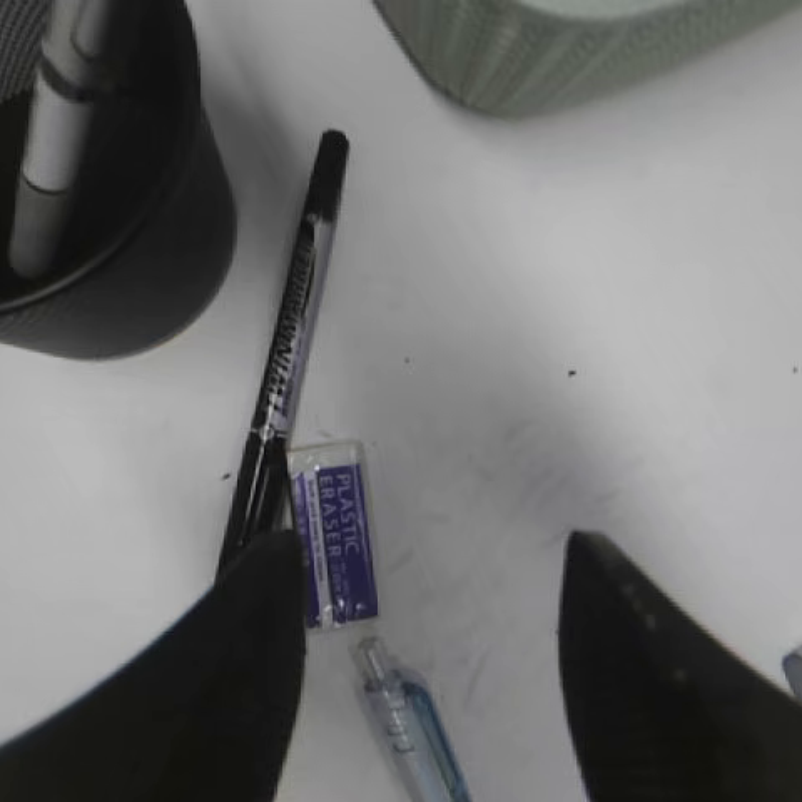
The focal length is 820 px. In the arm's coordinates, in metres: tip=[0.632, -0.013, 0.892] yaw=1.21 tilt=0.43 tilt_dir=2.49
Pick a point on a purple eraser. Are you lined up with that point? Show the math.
Purple eraser: at (335, 532)
Going straight down, the gripper lands at: (373, 512)
Offset right in the image: about -0.011 m
Offset up in the image: about -0.005 m
Image right, in the arm's axes = (cos(yaw), sin(yaw)) = (cos(1.21), sin(1.21)) = (0.353, 0.936)
Image up, in the arm's axes = (-sin(yaw), cos(yaw)) = (-0.936, 0.353)
Move = offset right * image right + offset up * image up = -0.011 * (0.353, 0.936) + (-0.005) * (-0.936, 0.353) = (0.001, -0.012) m
New position = tip + move = (0.632, -0.013) + (0.001, -0.012) = (0.633, -0.025) m
Distance to move = sqrt(0.001^2 + (-0.012)^2) = 0.012 m
Lined up (within 0.02 m)? 0.012 < 0.02, so yes
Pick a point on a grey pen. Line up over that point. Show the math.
Grey pen: at (49, 151)
Going straight down, the gripper lands at: (373, 512)
Offset right in the image: about -0.071 m
Offset up in the image: about 0.079 m
Image right, in the arm's axes = (cos(yaw), sin(yaw)) = (cos(1.21), sin(1.21)) = (0.353, 0.936)
Image up, in the arm's axes = (-sin(yaw), cos(yaw)) = (-0.936, 0.353)
Move = offset right * image right + offset up * image up = -0.071 * (0.353, 0.936) + 0.079 * (-0.936, 0.353) = (-0.099, -0.039) m
New position = tip + move = (0.632, -0.013) + (-0.099, -0.039) = (0.533, -0.052) m
Distance to move = sqrt((-0.099)^2 + (-0.039)^2) = 0.106 m
Lined up to begin with (within 0.02 m)? 0.106 >= 0.02, so no
